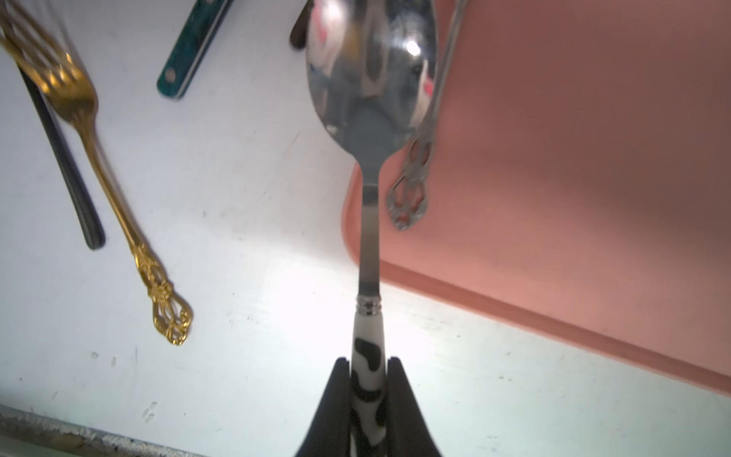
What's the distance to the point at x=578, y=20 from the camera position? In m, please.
The depth is 0.147 meters.
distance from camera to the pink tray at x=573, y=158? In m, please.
It's roughly 0.156 meters from the lens.
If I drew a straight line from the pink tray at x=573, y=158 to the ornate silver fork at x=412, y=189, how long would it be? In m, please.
About 0.100 meters apart.
